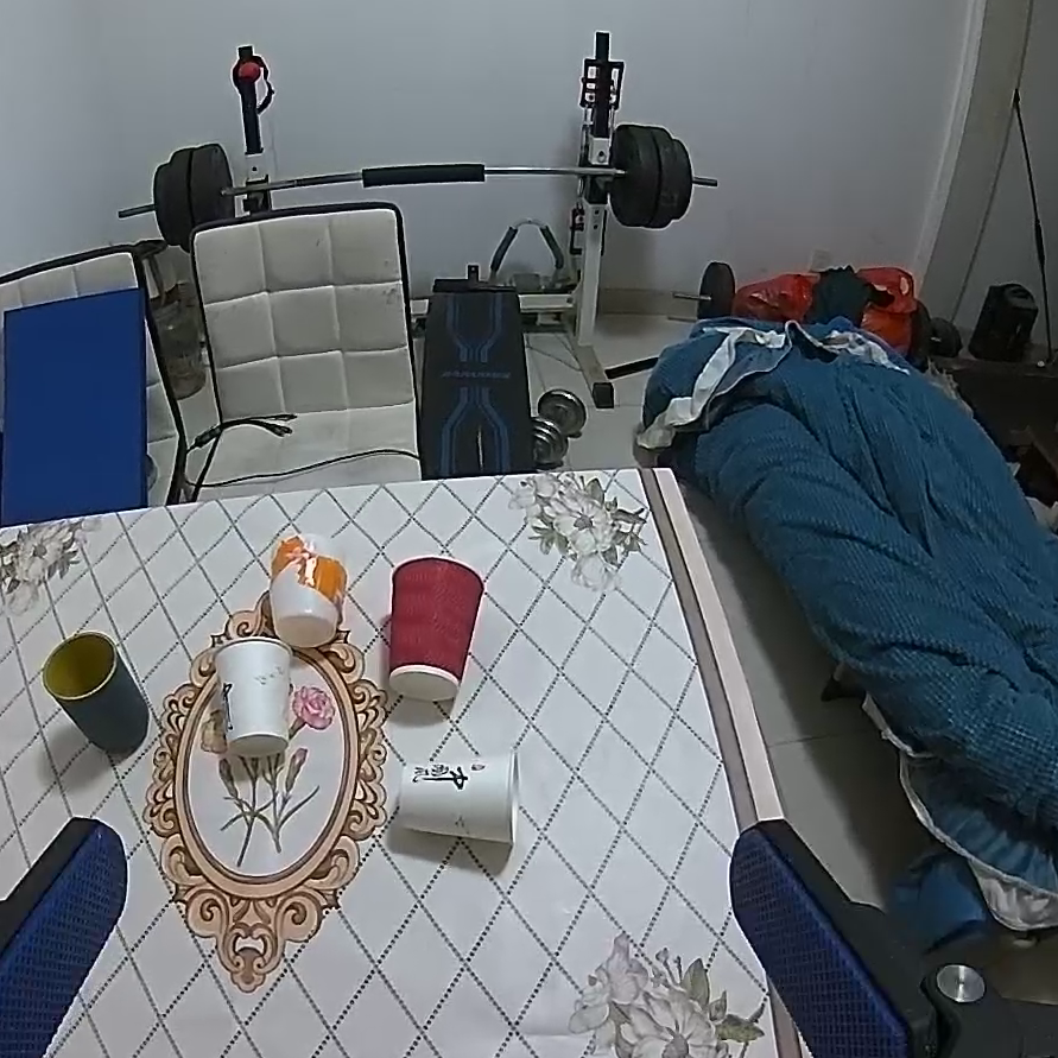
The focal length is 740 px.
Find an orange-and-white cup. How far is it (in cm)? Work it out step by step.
Location: (308, 588)
Edges: (304, 651), (309, 545)
Size in the image = √((309 − 304)² + (651 − 545)²) = 106 px
Real size ≈ 10.0 cm
Distance from the camera = focal length × real size / size in the image = 740 × 10.0 / 106 = 69.8 cm
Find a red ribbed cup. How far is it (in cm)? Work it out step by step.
Location: (429, 626)
Edges: (420, 701), (441, 558)
Size in the image = √((441 − 420)² + (701 − 558)²) = 145 px
Real size ≈ 13.1 cm
Distance from the camera = focal length × real size / size in the image = 740 × 13.1 / 145 = 66.9 cm
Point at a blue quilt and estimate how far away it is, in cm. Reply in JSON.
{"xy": [925, 594], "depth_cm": 112.8}
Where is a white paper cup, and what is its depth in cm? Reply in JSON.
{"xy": [254, 695], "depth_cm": 61.4}
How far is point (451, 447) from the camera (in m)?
1.820
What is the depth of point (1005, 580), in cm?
112.6
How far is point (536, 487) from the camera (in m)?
0.849
